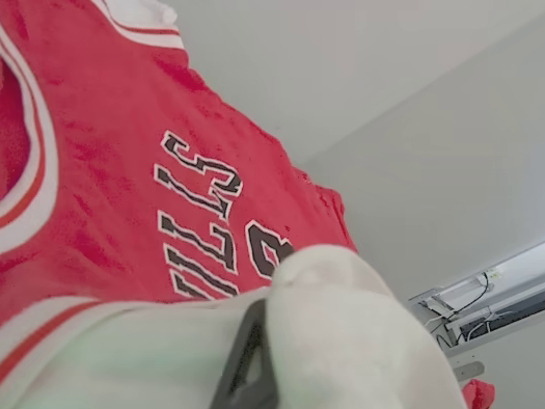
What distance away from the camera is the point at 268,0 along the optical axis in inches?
23.97

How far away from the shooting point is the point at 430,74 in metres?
0.78

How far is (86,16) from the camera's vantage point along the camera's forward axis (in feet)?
0.89

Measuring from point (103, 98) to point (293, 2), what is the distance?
428mm

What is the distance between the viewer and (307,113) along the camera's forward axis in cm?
78.8

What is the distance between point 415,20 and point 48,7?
21.47 inches

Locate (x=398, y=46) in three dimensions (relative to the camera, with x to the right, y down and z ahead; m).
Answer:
(0.172, -0.218, 0.715)

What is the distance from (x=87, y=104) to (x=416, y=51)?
0.60 metres

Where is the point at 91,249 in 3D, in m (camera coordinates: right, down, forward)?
(-0.068, 0.017, 0.194)

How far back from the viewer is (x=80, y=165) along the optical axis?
0.21m

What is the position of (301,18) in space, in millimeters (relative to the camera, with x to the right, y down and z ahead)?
(36, -228, 642)

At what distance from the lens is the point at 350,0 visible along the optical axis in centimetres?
63.4

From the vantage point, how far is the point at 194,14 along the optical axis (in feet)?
1.97

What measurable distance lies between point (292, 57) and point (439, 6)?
201 millimetres

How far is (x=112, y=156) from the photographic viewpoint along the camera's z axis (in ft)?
0.77

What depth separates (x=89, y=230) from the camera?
0.643ft

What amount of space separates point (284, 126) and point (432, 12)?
258 mm
